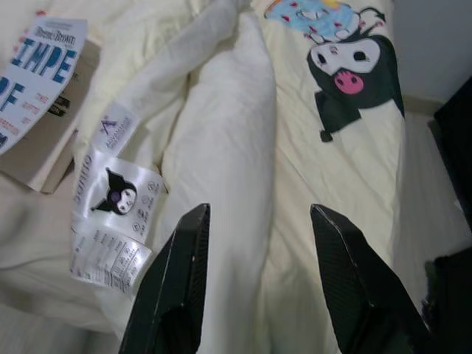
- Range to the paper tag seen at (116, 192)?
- Approximately 25.2 centimeters
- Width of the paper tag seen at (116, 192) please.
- Approximately 7.0 centimeters
